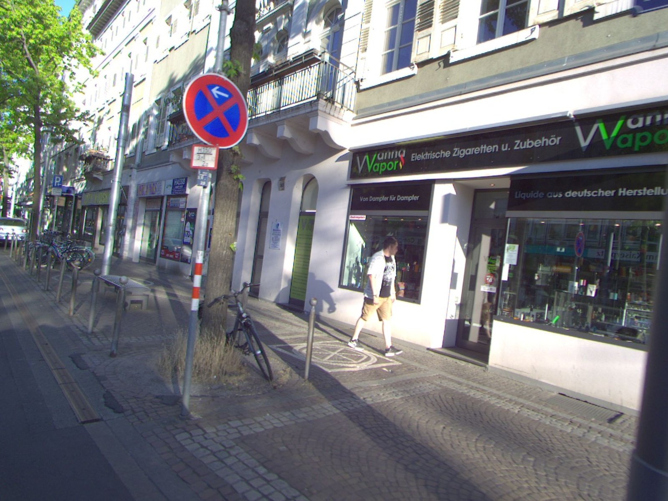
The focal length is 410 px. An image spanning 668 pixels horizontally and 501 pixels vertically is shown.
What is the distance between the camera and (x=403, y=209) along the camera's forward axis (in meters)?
7.91

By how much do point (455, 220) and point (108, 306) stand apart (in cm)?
702

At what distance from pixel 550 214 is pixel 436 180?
2.09m

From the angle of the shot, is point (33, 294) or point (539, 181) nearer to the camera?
point (539, 181)

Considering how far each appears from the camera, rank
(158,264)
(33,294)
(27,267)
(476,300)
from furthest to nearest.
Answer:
(158,264), (27,267), (33,294), (476,300)

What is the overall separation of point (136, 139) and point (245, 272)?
13920mm

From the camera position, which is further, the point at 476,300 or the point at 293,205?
the point at 293,205

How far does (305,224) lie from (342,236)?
1.80 m

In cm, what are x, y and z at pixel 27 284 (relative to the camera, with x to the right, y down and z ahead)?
(-746, 80, 1032)

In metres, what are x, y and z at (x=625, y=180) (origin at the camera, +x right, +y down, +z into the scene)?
(3.77, -0.87, 5.21)

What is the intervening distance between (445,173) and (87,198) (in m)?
27.1

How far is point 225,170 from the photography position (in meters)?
4.69

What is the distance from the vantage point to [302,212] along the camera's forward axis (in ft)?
36.2

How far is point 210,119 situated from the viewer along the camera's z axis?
3538 millimetres

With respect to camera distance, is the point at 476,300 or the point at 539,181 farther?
the point at 476,300

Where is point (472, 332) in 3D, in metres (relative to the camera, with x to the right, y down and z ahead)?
(2.73, 1.56, 7.98)

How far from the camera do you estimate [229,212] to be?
190 inches

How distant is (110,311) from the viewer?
793cm

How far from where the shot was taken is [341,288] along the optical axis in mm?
9093

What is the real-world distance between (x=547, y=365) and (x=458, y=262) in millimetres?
2360

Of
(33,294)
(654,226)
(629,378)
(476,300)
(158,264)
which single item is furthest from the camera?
(158,264)

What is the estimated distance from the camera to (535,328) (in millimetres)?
5831

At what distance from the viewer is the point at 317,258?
9.83 m
